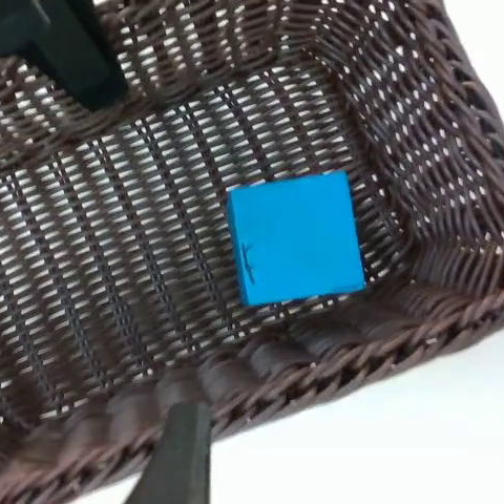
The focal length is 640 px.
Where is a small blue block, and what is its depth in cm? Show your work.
Position in the image: (299, 217)
Endpoints: (285, 181), (304, 298)
Span in the image = sqrt((304 - 285)^2 + (298 - 181)^2) = 119 px
Actual span ≈ 6.8 cm
Depth = focal length * actual span / span in the image = 640 * 6.8 / 119 = 36.6 cm
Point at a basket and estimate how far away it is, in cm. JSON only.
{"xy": [42, 284], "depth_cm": 39.2}
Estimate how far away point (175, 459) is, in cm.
9.2
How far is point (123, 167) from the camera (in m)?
0.41
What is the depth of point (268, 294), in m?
0.35
